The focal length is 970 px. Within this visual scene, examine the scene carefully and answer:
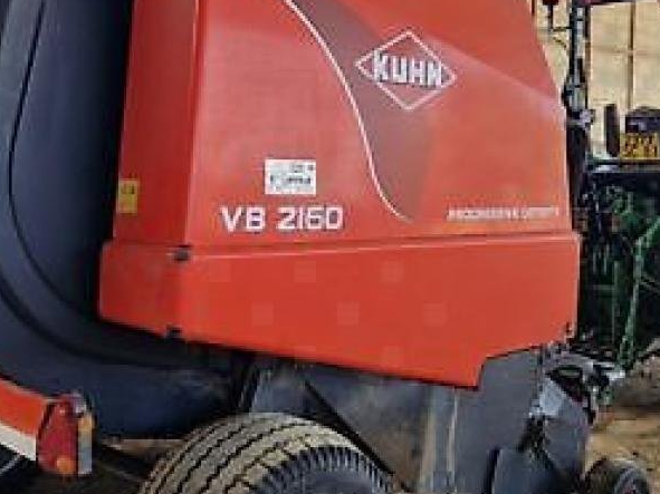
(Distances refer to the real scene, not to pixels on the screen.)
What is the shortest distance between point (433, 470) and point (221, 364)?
0.67 m

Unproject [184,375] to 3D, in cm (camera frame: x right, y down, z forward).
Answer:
(-37, 32, 241)

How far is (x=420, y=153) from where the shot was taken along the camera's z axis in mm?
2440

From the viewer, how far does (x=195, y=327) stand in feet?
6.52

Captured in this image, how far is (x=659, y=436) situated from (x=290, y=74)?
3188mm

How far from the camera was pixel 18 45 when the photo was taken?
80.4 inches

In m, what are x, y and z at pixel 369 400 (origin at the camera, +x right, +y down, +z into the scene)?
(0.10, 0.40, 2.49)

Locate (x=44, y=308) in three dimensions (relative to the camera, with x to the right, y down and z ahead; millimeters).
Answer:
(-643, 138, 2136)

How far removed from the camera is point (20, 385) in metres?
2.18

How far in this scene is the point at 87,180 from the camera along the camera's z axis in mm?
2165

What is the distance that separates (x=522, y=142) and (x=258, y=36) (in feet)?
3.18

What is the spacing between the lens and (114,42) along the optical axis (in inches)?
85.9

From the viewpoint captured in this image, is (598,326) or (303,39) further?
(598,326)

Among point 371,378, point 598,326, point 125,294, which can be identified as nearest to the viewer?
point 125,294

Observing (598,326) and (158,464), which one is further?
(598,326)

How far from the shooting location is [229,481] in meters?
2.03

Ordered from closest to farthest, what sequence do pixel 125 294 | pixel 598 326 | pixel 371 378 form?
pixel 125 294 → pixel 371 378 → pixel 598 326

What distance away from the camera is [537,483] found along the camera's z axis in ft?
9.69

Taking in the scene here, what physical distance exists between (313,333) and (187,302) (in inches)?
14.4

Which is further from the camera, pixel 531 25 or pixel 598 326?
pixel 598 326

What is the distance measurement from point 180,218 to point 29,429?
1.93ft

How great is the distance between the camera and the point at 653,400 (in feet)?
17.4

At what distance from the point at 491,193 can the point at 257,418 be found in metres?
0.92
